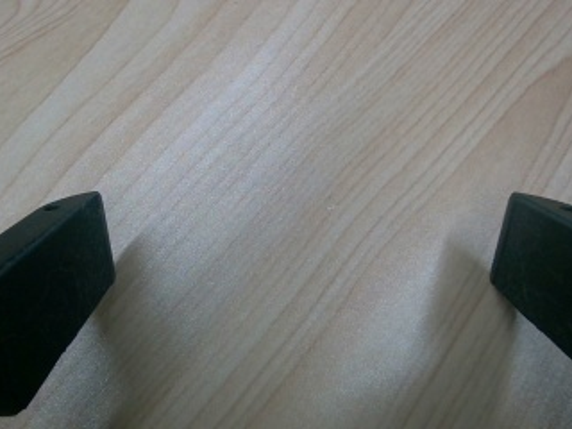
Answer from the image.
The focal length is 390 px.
Q: How far is point (319, 222) from point (106, 16) (cm)? Return JSON.
A: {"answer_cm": 9.9}
Q: I'd like to know how much farther point (513, 383) is than point (58, 226) from where the camera is. In cm, please. Return JSON.
A: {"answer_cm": 2.1}
Q: If you measured straight from point (58, 226) to point (374, 202) with a ruler, what would you get (cm)? Return JSON.
A: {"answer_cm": 7.4}
Q: Does point (374, 202) appear closer to the camera than point (106, 16) in this picture? Return JSON.
A: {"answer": true}
Q: Looking at this photo, what's the depth of point (319, 222) (cm)? Return JSON.
A: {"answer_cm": 10.2}
Q: distance from point (324, 68) to point (513, 383) (cm)? Return JSON.
A: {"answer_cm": 9.8}
